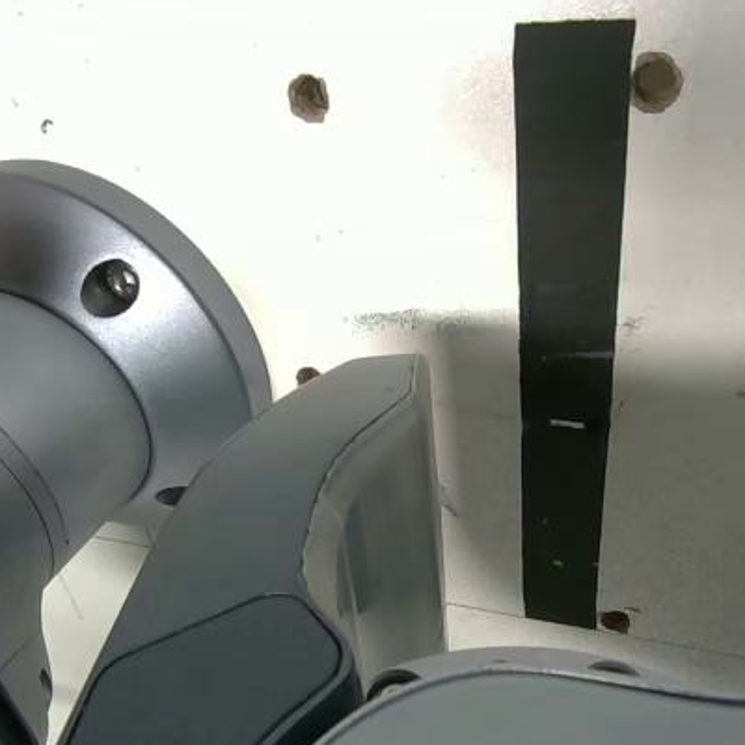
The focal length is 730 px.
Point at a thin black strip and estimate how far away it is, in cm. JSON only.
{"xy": [568, 64], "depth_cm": 12.4}
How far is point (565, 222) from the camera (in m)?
0.14
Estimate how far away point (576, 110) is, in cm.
12.8
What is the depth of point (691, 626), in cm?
19.1
